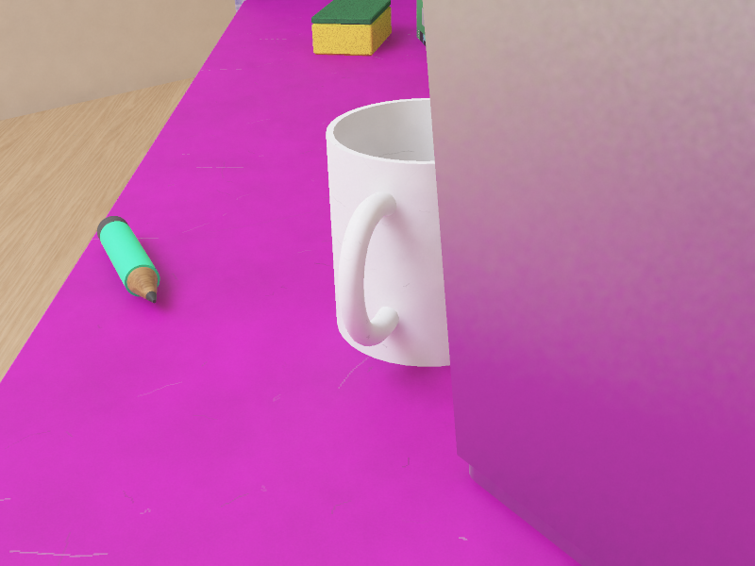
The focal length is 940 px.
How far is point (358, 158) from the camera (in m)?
0.373
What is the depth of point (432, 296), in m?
0.389
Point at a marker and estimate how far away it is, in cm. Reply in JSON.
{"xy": [128, 258], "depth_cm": 47.0}
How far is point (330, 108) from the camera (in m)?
0.736
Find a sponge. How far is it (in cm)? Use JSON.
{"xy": [351, 27], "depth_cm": 86.2}
